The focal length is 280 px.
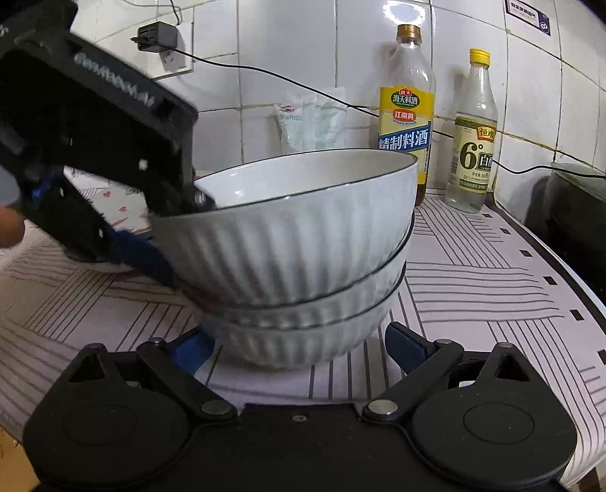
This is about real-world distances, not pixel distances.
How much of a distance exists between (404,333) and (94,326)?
0.215 m

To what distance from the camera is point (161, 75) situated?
36.3cm

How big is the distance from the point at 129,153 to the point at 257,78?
0.385m

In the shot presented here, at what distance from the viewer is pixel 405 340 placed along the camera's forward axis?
0.108m

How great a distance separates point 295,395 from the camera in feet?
0.455

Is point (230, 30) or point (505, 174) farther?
point (505, 174)

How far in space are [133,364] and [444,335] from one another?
182 millimetres

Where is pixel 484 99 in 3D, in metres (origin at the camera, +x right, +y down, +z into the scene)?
(0.258, -0.222, 0.278)

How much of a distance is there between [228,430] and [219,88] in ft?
1.545

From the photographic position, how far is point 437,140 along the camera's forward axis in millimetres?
388

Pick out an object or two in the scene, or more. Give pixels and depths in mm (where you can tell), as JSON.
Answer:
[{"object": "white tiled wall", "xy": [288, 49], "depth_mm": 341}, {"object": "glass vinegar bottle", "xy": [474, 129]}, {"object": "pale cloth", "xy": [474, 280], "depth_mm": 221}, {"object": "clear plastic cooking wine bottle", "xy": [407, 114]}, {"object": "crinkled plastic bag", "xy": [311, 121], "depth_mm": 363}]

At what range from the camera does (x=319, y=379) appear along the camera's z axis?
0.147m

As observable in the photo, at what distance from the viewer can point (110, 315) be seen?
185 millimetres

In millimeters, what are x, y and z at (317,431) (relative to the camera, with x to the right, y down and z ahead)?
(4, 36, 50)

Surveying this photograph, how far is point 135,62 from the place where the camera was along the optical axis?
34.6 centimetres

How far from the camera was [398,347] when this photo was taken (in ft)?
0.373

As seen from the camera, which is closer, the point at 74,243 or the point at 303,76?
the point at 74,243

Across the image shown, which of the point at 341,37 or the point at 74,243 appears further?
the point at 341,37
